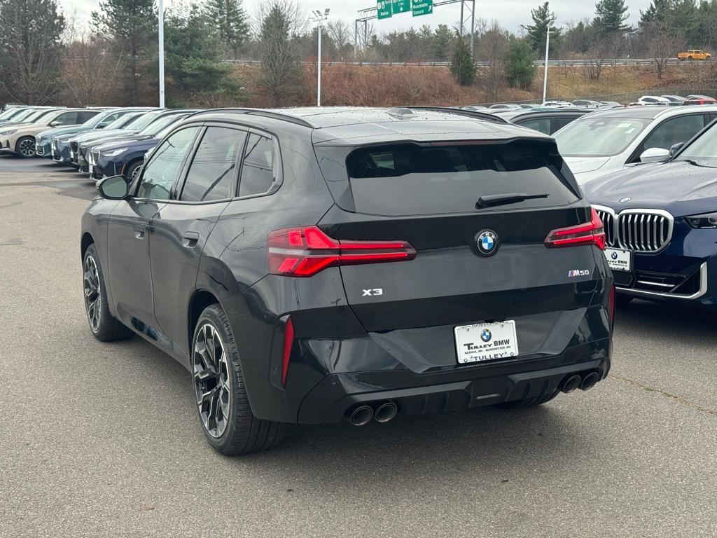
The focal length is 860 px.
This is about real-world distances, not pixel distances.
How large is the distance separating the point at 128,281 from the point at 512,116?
9440mm

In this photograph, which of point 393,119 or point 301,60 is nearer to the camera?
point 393,119

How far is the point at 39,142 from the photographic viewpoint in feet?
84.6

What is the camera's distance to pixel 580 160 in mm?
10023

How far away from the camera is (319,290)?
358 centimetres

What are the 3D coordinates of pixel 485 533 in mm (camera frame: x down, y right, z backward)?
(1050, 505, -3408)

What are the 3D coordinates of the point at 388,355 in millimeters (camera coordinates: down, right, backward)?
(365, 128, -3617)

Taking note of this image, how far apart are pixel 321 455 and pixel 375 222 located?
1315mm

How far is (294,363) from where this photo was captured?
3.62m

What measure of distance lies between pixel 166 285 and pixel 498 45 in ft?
241

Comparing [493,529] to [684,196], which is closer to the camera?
[493,529]

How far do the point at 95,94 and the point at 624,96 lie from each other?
4057cm

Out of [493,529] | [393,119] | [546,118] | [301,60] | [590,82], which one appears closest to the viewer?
[493,529]

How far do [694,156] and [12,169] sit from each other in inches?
848

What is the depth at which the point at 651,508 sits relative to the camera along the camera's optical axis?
3.62 metres

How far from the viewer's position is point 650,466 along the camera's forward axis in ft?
13.4

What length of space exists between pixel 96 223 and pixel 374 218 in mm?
3185

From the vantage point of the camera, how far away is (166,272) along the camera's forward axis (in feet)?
15.7

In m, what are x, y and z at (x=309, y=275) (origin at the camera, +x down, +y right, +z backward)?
(0.03, -0.20, -3.60)

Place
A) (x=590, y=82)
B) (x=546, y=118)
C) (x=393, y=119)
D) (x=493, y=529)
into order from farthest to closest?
1. (x=590, y=82)
2. (x=546, y=118)
3. (x=393, y=119)
4. (x=493, y=529)

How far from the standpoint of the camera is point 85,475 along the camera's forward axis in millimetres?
3992

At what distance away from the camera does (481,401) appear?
3.82 meters

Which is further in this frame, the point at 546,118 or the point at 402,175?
the point at 546,118
